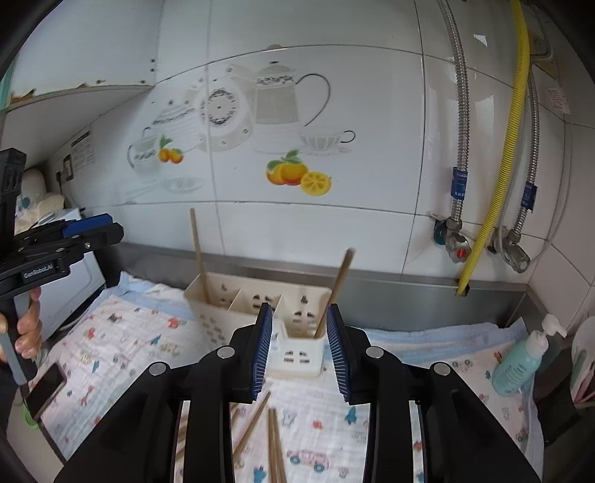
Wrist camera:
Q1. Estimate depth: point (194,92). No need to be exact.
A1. 285mm

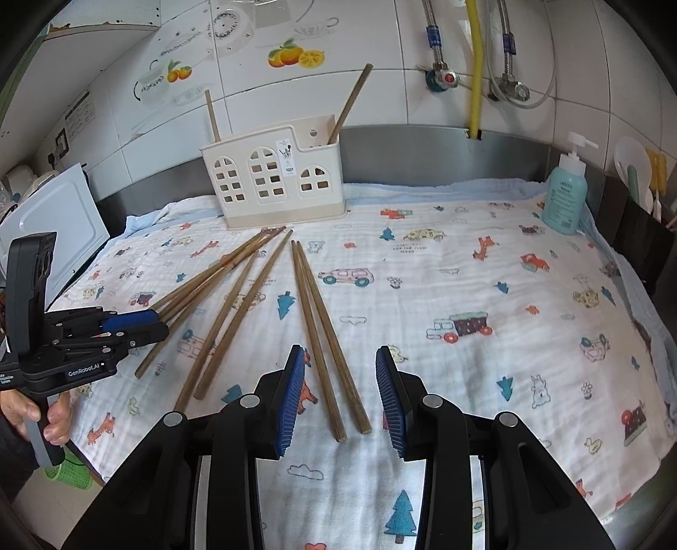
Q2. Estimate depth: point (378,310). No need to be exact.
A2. 221mm

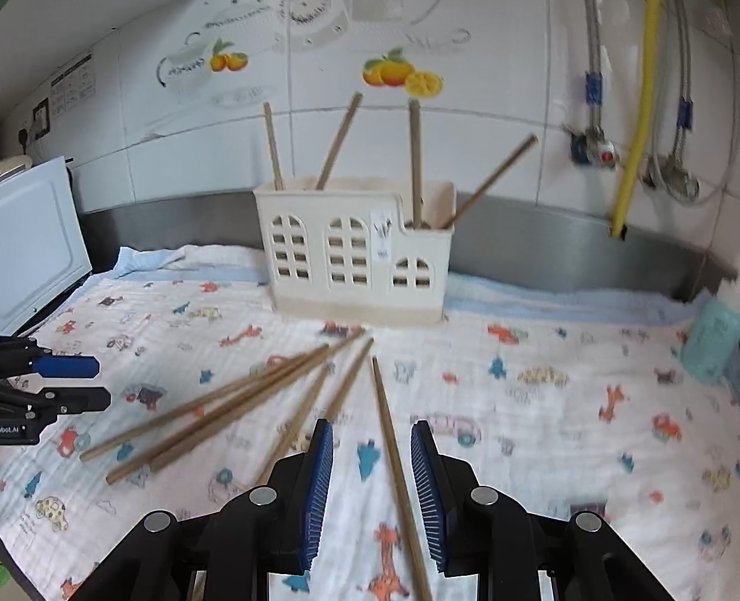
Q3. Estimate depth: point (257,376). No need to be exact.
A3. 299mm

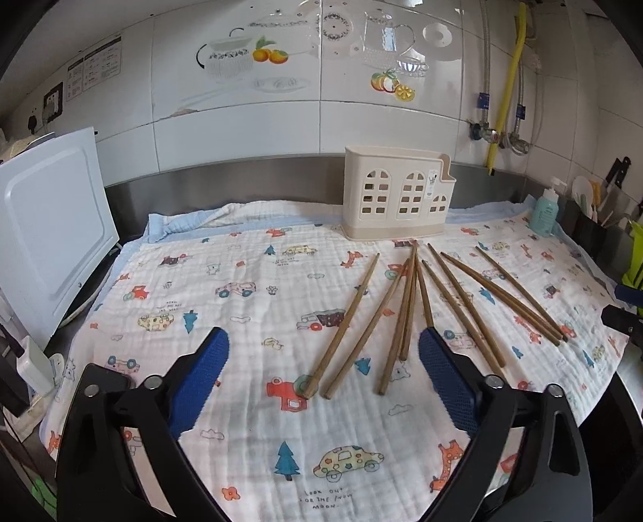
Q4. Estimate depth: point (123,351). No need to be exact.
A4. 196mm

